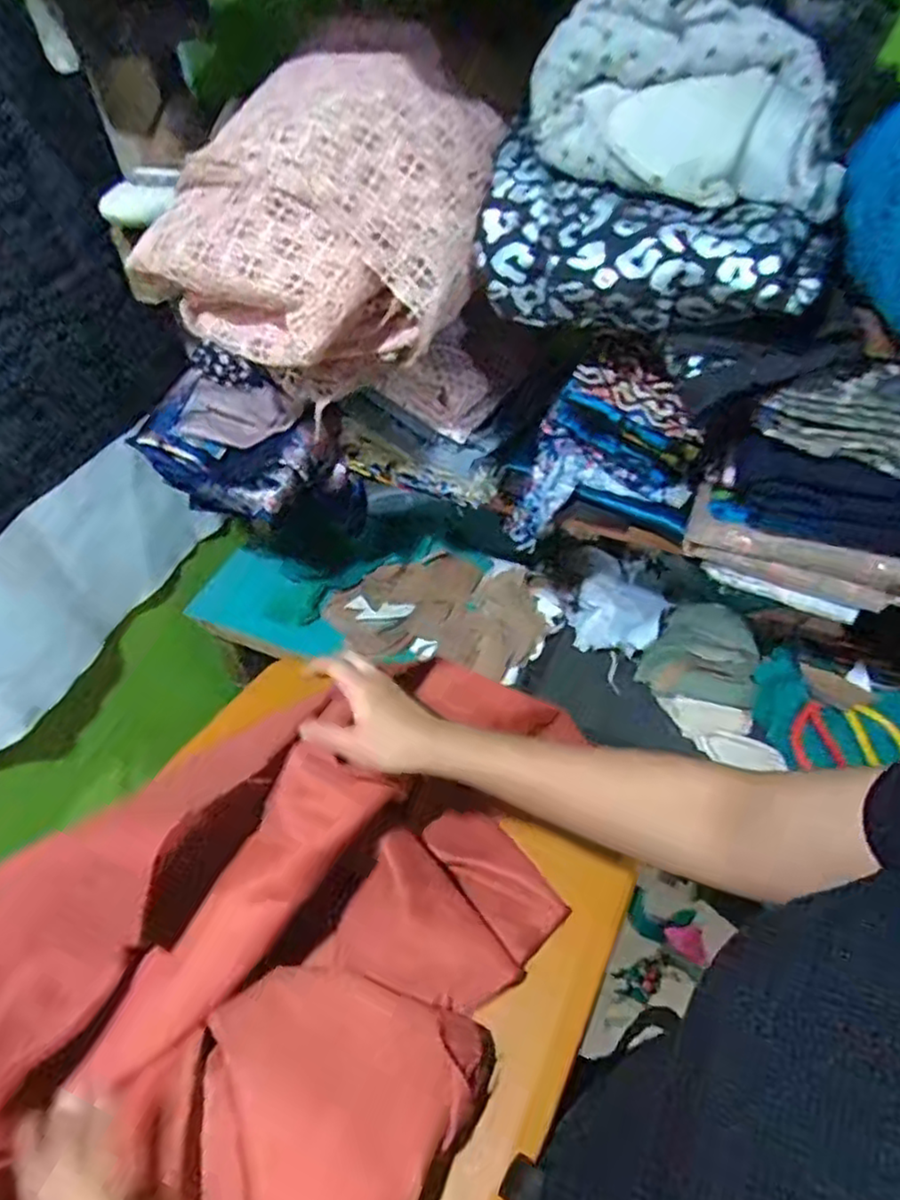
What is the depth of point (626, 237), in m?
0.49
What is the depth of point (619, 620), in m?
0.90
